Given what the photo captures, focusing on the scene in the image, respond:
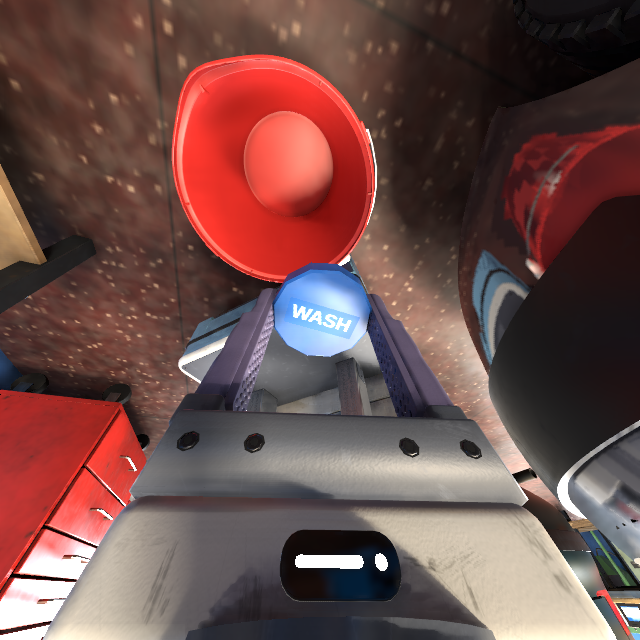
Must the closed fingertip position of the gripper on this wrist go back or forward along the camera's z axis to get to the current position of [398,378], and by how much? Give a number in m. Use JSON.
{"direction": "back", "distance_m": 0.072}

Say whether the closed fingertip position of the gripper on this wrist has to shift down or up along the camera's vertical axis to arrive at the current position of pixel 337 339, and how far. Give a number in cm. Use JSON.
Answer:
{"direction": "down", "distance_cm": 2.6}

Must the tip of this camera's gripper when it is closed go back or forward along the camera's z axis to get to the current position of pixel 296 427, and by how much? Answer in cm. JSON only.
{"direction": "back", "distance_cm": 11.0}

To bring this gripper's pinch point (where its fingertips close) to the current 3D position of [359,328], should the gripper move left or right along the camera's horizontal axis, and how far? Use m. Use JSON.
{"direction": "right", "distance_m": 0.025}

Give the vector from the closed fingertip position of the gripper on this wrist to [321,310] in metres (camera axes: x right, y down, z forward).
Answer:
(0.000, 0.008, -0.026)

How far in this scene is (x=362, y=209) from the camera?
0.362 meters

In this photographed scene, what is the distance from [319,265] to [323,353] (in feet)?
0.195

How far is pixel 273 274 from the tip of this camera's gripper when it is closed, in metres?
0.281

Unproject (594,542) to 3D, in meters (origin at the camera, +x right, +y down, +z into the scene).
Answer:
(5.707, 4.626, 4.779)

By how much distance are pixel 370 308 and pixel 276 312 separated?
0.058 metres

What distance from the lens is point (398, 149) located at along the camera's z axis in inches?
20.18

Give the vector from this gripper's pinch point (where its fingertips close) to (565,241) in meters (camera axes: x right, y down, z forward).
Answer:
(0.200, -0.051, 0.021)

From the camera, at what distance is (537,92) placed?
0.460 meters

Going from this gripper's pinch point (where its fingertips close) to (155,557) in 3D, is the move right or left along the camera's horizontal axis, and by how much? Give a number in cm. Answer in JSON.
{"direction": "left", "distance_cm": 2.7}

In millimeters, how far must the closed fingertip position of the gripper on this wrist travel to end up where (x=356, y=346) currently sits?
456

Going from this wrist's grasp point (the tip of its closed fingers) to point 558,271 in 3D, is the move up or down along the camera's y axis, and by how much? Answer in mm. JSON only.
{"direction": "up", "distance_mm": 25}

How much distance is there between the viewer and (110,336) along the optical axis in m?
0.849

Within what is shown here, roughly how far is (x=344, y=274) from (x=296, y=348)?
60mm

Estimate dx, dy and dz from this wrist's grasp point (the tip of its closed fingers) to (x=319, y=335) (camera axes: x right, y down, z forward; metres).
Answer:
(-0.001, 0.024, -0.017)

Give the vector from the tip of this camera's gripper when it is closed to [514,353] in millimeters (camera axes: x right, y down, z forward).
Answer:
(192, 47, 60)
